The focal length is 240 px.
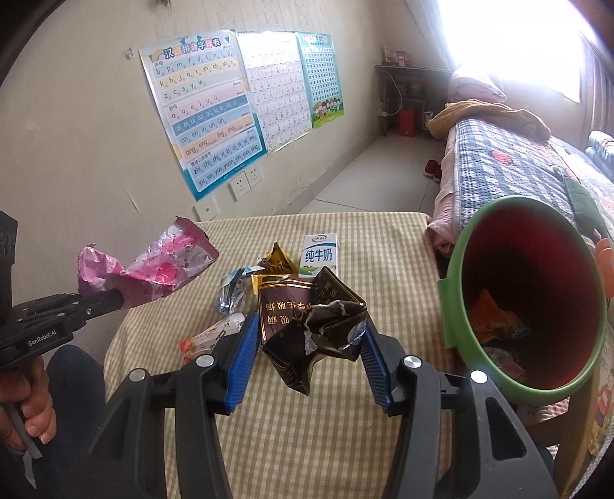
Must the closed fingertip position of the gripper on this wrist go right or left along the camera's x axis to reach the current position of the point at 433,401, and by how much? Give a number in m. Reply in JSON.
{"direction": "right", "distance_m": 0.036}

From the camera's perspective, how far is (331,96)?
3.900ft

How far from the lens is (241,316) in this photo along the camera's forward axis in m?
0.291

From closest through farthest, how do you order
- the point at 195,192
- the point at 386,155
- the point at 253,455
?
the point at 253,455, the point at 195,192, the point at 386,155

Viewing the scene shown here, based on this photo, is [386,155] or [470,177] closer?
[470,177]

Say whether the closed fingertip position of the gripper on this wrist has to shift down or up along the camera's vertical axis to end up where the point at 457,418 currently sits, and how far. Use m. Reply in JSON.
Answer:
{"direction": "down", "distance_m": 0.018}

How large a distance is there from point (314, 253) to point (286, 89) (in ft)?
3.170

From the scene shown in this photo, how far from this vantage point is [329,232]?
41.7 centimetres

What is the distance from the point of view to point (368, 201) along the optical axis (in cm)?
124.7

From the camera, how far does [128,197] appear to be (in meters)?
0.530

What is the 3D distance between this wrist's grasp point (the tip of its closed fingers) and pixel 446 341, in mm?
156

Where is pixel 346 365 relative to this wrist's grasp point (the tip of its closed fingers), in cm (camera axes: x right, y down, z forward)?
(4.4, 8.6, 12.1)

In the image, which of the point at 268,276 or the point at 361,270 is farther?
the point at 361,270

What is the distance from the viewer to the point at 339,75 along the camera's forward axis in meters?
1.172

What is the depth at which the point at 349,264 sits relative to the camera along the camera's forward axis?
357mm

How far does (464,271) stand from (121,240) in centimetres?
82.6

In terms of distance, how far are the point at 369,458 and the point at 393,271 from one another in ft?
0.822

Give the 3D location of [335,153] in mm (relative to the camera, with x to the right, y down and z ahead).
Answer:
(183, -692, 1428)

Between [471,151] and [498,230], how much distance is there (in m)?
0.445

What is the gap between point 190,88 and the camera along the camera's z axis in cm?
55.0

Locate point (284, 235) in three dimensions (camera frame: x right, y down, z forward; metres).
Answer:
(-0.041, -0.043, 0.433)

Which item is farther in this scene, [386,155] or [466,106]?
[386,155]

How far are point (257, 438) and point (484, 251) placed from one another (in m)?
0.374

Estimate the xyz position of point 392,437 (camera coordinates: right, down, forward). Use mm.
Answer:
(88, 183, 181)

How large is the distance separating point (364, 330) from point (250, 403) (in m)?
0.214

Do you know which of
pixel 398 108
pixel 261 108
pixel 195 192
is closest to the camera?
pixel 195 192

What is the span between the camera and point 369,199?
1.256 meters
